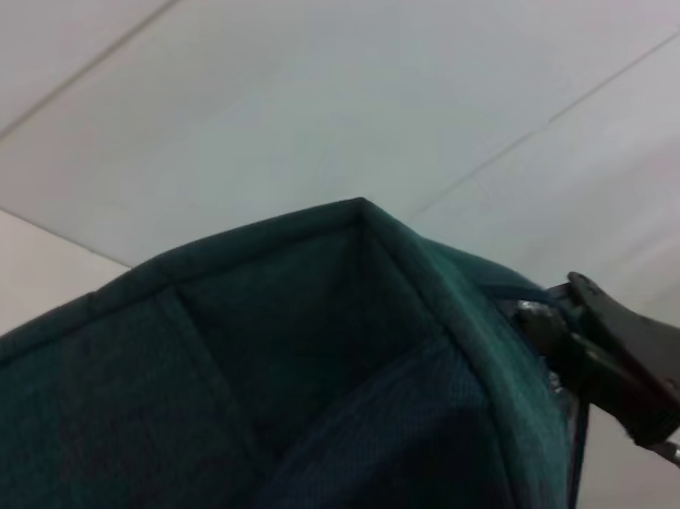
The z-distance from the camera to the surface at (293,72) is 44.5 cm.
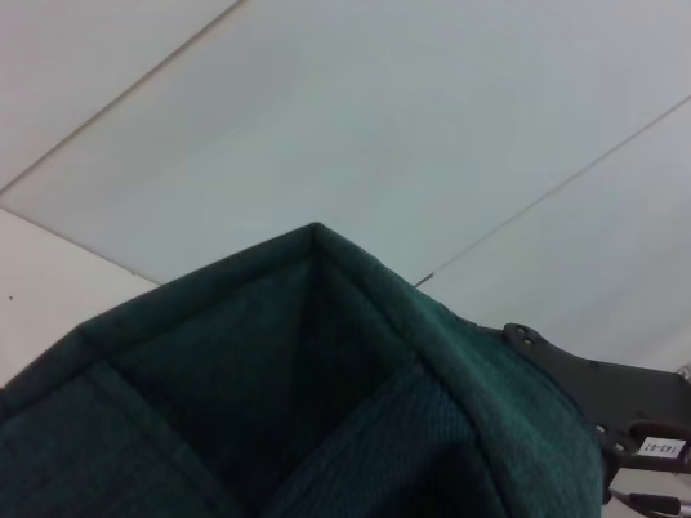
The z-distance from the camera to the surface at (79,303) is 46.2 cm.
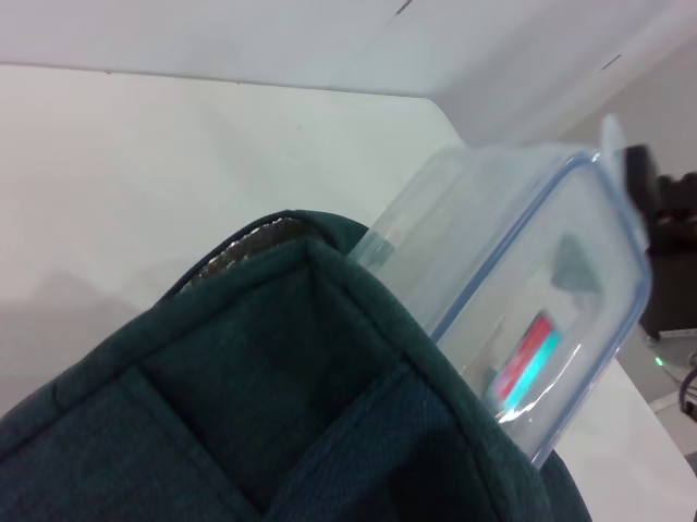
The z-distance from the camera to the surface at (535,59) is 92.9 cm.
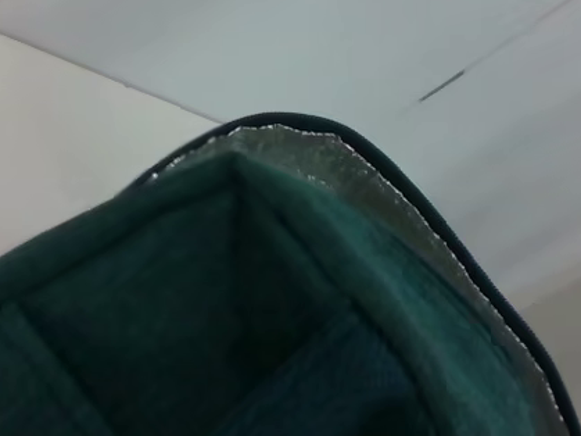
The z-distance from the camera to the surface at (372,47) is 60.7 cm.
